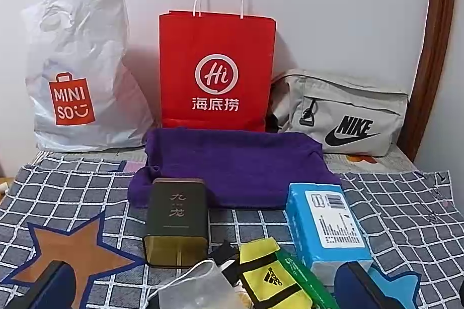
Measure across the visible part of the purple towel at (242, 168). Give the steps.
Physical span ≈ 34.3 cm
Edges: (142, 167), (328, 169)
Apparent span = sqrt((328 - 142)^2 + (169 - 167)^2) = 186 px
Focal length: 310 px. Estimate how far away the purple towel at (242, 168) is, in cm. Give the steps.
Depth = focal length * physical span / apparent span = 310 * 34.3 / 186 = 57.2 cm
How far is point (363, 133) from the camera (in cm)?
64.2
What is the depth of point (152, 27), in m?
0.639
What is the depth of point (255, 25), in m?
0.541
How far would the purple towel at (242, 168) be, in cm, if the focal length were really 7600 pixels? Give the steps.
Depth = focal length * physical span / apparent span = 7600 * 34.3 / 186 = 1401.5 cm
